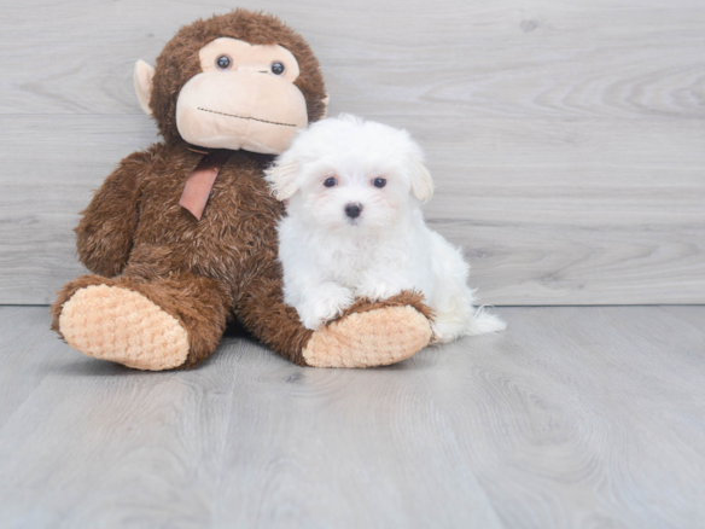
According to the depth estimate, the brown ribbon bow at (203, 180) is 104.0 centimetres from the camera.
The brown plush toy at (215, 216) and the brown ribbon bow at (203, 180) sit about 4.1 centimetres from each other.
